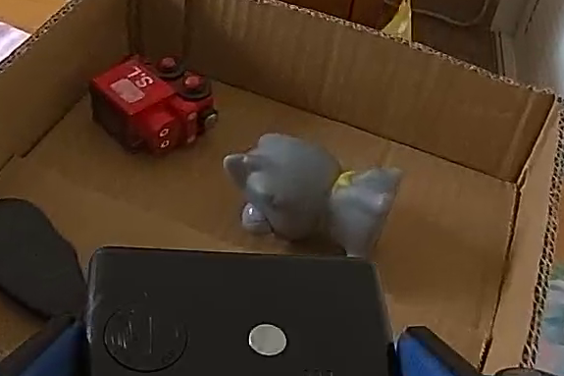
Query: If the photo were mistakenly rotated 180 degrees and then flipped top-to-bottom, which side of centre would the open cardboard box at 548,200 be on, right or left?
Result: Left
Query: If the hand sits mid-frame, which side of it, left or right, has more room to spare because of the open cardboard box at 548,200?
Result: Left
